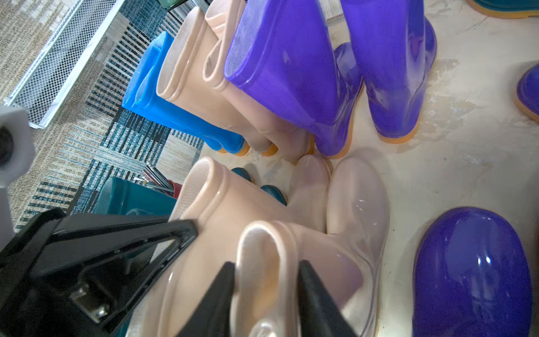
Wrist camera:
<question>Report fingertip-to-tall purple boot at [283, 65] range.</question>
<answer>7.3 in.</answer>
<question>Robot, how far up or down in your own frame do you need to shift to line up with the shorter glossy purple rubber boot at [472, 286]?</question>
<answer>Down: 4.0 in.</answer>
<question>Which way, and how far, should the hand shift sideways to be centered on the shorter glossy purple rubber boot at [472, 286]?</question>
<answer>Right: 8.3 in.</answer>
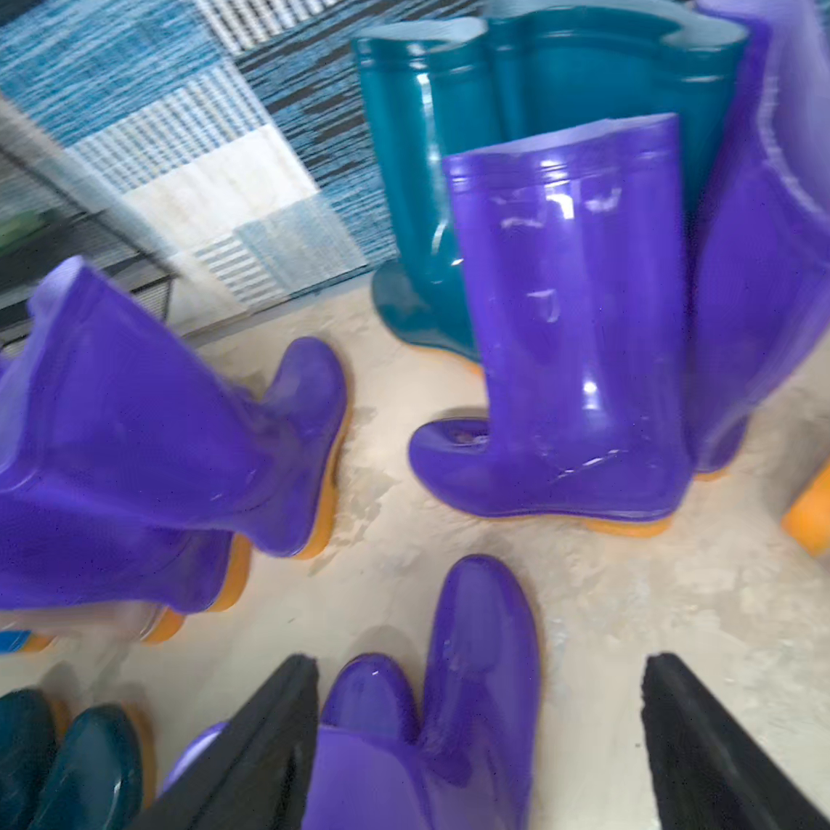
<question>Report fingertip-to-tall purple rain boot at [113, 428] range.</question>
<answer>12.8 in.</answer>
